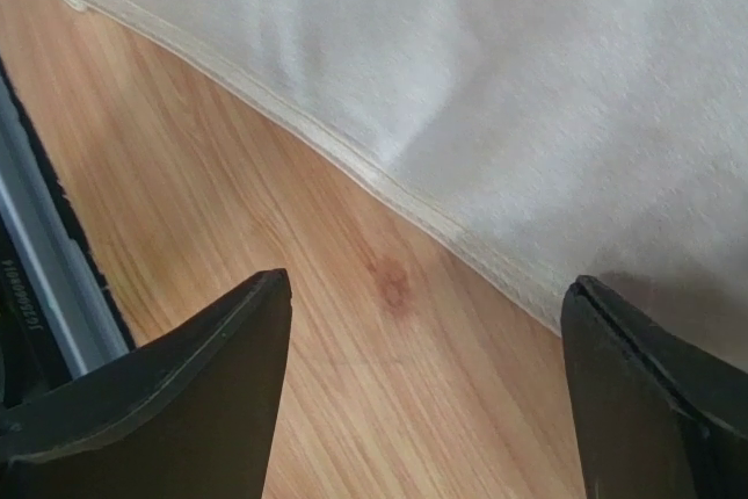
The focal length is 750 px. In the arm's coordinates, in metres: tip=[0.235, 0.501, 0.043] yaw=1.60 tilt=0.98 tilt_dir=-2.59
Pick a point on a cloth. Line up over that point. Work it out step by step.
Cloth: at (726, 41)
Spot straight below the gripper: (485, 271)
Error right in the image ≈ 0.052 m
Error up in the image ≈ 0.045 m
Image right, in the arm's axes = (cos(yaw), sin(yaw)) = (cos(1.60), sin(1.60)) = (-0.029, 1.000)
Image up, in the arm's axes = (-sin(yaw), cos(yaw)) = (-1.000, -0.029)
Move = error right × image right + error up × image up = 0.052 × (-0.029, 1.000) + 0.045 × (-1.000, -0.029) = (-0.047, 0.051) m
Goal = tip + move = (0.235, 0.501) + (-0.047, 0.051) = (0.188, 0.552) m
Length of the move = √((-0.047)² + 0.051²) = 0.069 m
Lined up to begin with (within 0.02 m)? 0.069 ≥ 0.02, so no
